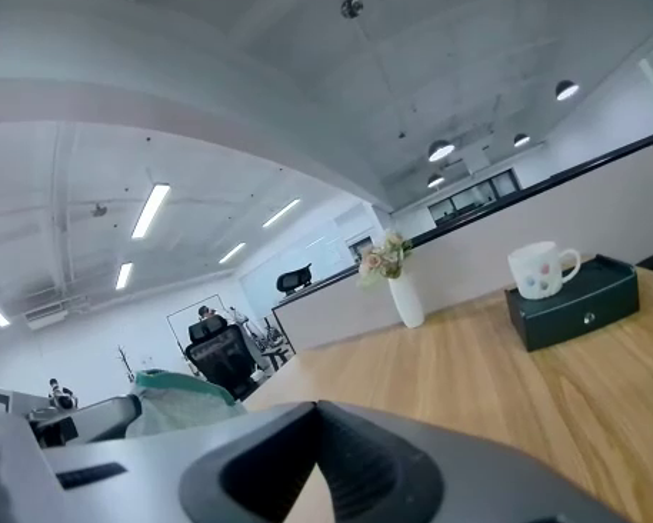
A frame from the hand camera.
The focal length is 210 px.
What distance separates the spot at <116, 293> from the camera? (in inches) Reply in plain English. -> In this image, the depth of the spot at <116, 293> is roughly 145.0 in.
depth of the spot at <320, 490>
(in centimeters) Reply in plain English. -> The spot at <320, 490> has a depth from the camera of 20.3 cm.
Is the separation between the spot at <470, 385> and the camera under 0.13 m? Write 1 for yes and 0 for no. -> 0
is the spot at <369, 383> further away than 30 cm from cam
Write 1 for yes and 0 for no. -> 1
